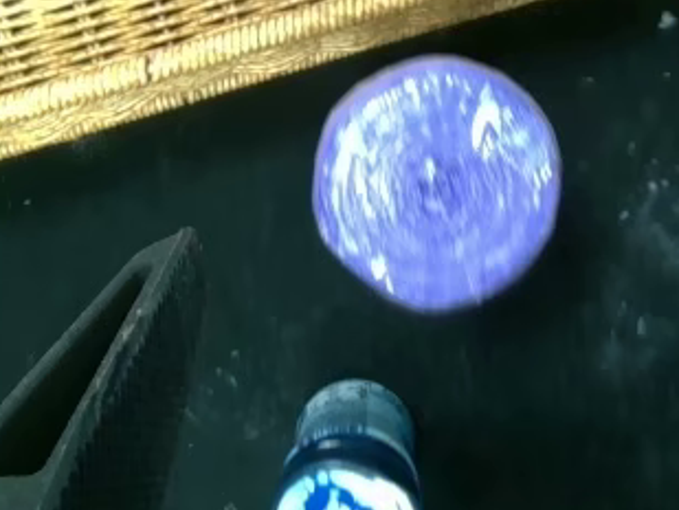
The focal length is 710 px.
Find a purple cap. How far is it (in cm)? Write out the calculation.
Position in the image: (436, 181)
Endpoints: (437, 58), (437, 311)
Size in the image = 311 − 58 = 253 px
True size ≈ 6.4 cm
Distance = focal length × true size / size in the image = 710 × 6.4 / 253 = 18.0 cm
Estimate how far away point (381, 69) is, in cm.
28.4
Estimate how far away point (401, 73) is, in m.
0.178
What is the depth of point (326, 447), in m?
0.231
